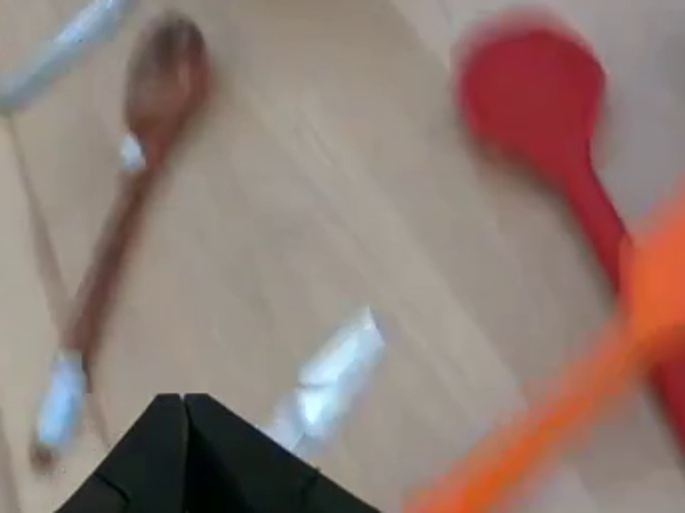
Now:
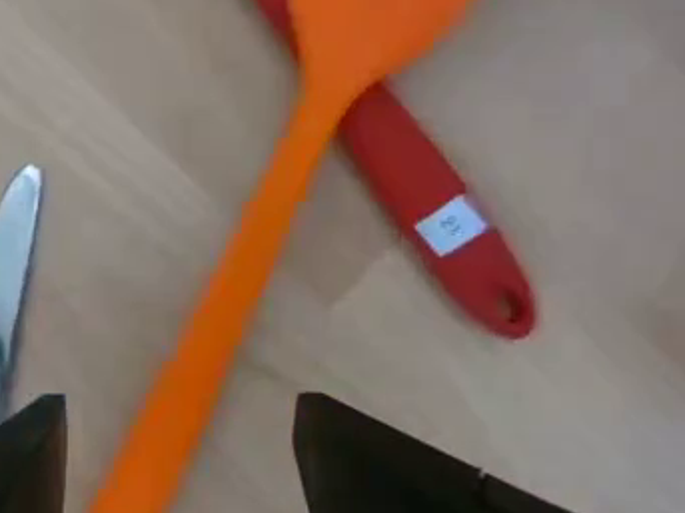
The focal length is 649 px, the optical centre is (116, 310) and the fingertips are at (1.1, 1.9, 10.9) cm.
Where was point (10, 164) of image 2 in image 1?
[355, 303]
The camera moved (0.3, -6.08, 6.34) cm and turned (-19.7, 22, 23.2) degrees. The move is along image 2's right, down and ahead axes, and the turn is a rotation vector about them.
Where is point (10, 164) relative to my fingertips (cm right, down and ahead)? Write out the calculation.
In image 1: (355, 303)
Lens distortion: small
With the camera's turn undone = (355, 303) rotated by (19.7, -22, -23.2) degrees = (40, 33)
Shift in y = 33 − 164 = -131 px
Pixels from centre = 33 − 310 = -277 px
Depth = (focal length × move down − pixels from centre × move ahead) / shift = (649 × (-6.08) − (-277) × 6.34) / (-131) = (-3945.92 − (-1756.18)) / (-131) = -2189.74 / (-131) = 16.7 cm
Right of the camera = (x − centre x) × depth / focal length = (10 − 116) × 16.7 / 649 = -2.7 cm
Down from the camera = (y − centre y) × depth / focal length = (164 − 310) × 16.7 / 649 = -3.8 cm
Offset = (right, down, depth) − fingertips = (-2.7, -3.8, 16.7) − (1.1, 1.9, 10.9) = (-3.8, -5.7, 5.8) cm
Between the fingers? no
